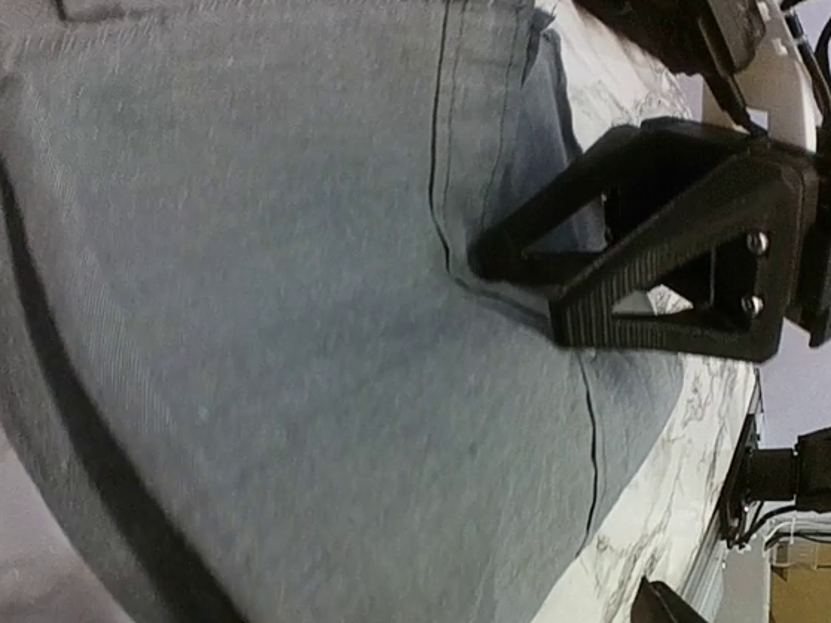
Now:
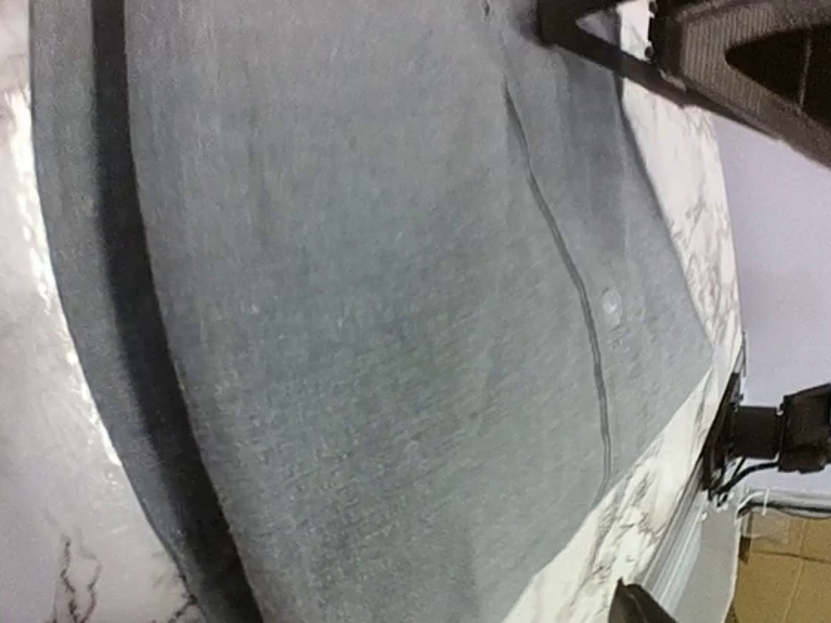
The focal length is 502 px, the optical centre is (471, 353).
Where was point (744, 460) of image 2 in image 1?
[762, 504]
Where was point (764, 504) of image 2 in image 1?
[792, 534]
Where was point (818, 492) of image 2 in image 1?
out of view
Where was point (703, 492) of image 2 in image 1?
[722, 542]
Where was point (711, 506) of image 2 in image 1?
[732, 551]
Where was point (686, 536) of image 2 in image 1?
[705, 590]
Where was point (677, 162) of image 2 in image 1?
hidden
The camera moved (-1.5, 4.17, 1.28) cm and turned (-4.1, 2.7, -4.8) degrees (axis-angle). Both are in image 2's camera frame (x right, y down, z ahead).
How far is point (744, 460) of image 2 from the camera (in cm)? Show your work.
Same point in image 1: (762, 504)
Lens distortion: too large to triangulate
Depth by eye ≈ 48.7 cm
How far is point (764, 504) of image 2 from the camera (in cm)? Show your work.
Same point in image 1: (792, 534)
Lens distortion: too large to triangulate
Depth by eye ≈ 72.3 cm
